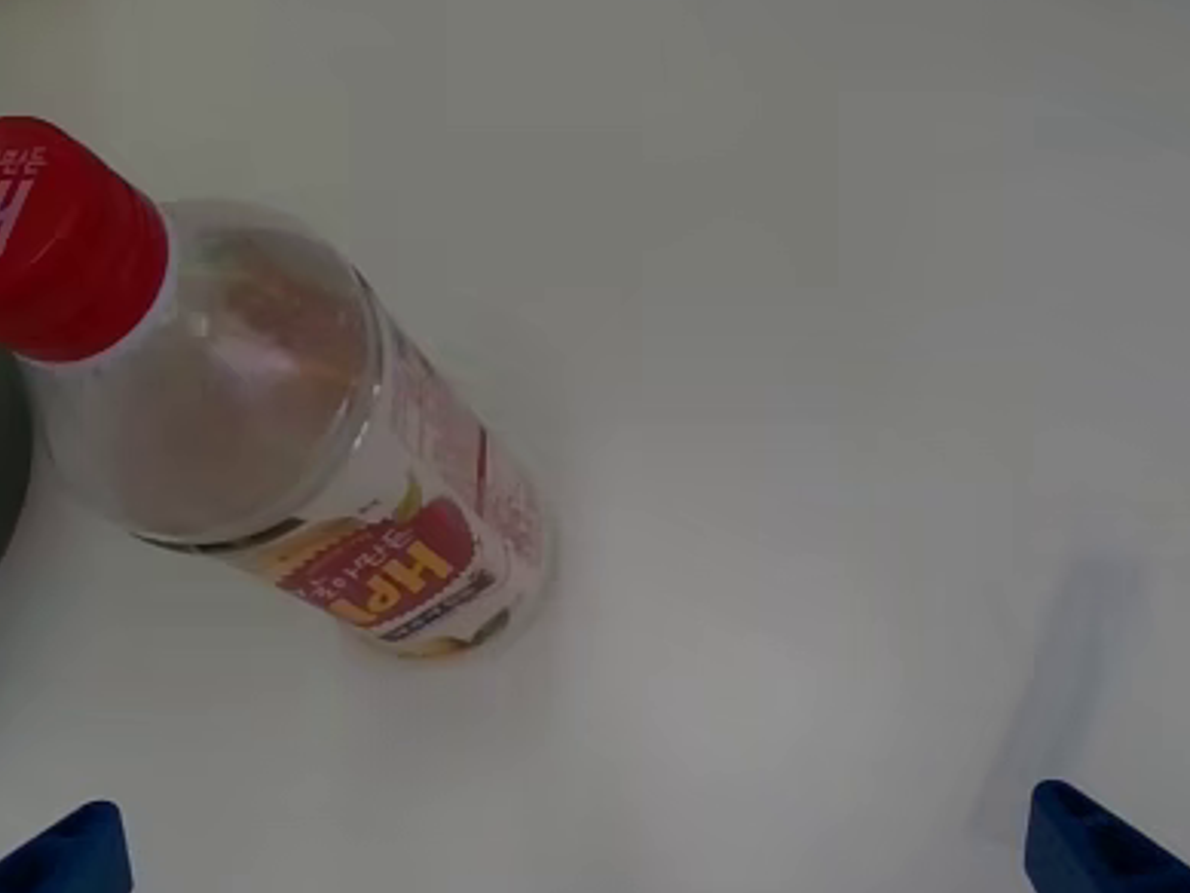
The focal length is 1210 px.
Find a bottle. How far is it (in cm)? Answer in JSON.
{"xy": [255, 392], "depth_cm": 20.6}
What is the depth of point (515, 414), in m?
0.38
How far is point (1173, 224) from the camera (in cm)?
34.9
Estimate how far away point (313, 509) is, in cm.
22.8
